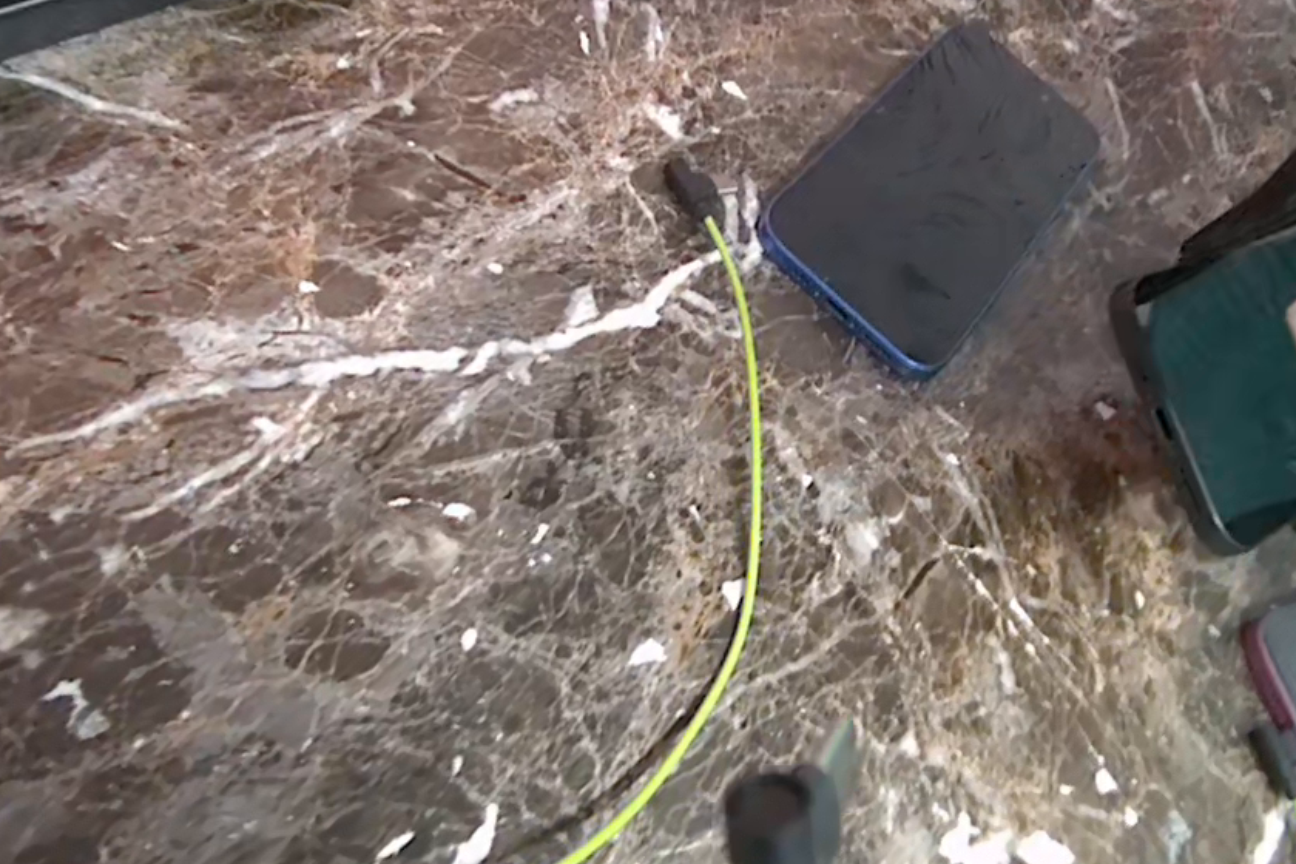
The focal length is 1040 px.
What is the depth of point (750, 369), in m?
0.29
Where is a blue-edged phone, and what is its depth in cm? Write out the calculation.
Pixel: (924, 201)
Edge pixels: (851, 120), (1017, 266)
Size in the image = sqrt((1017 - 851)**2 + (266 - 120)**2) = 221 px
Actual size ~ 7.1 cm
Distance from the camera = focal length * actual size / size in the image = 1040 * 7.1 / 221 = 33.4 cm
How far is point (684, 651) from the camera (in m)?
0.25
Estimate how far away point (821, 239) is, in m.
0.32
